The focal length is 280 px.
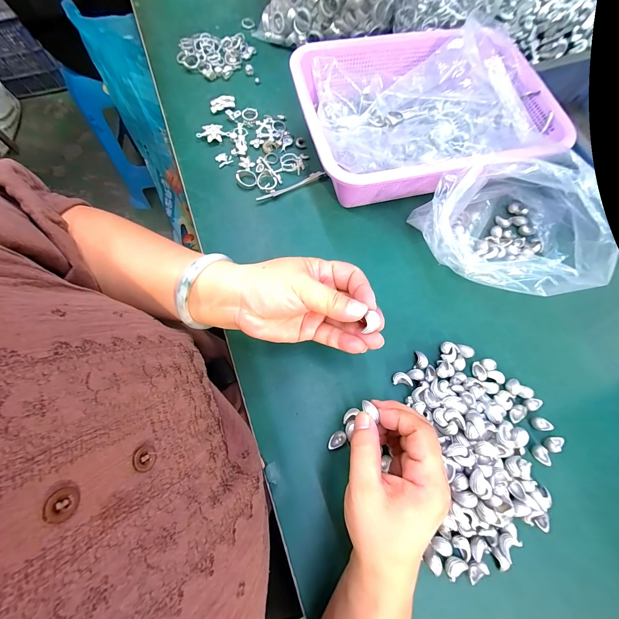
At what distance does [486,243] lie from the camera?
0.348m

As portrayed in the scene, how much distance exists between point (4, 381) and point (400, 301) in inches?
12.66

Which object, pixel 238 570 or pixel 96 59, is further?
pixel 96 59

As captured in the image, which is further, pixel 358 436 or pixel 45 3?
pixel 45 3

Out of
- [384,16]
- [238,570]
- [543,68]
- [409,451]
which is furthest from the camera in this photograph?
[384,16]

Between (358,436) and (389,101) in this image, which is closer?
(358,436)

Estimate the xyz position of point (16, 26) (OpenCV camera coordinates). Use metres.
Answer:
(-1.185, -1.146, 1.121)

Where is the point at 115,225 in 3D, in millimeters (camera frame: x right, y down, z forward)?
(-172, -74, 246)

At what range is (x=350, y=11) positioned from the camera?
0.402 metres

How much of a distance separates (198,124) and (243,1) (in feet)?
0.978

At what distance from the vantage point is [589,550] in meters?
0.253

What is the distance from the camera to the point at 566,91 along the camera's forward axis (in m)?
0.418

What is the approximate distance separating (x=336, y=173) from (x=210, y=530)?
1.014 ft

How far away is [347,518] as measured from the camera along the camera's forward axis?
192 mm

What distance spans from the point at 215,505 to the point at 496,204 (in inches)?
17.69

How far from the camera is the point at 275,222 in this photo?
356mm

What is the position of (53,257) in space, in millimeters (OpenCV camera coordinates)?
(-178, -36, 192)

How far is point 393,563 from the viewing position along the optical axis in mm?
176

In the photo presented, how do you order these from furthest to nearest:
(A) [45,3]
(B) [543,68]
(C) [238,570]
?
(A) [45,3], (B) [543,68], (C) [238,570]

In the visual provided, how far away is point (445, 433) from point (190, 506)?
217 mm

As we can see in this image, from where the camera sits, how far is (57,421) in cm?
12.8

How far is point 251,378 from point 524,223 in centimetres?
39.7

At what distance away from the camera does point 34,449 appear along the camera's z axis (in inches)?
4.69
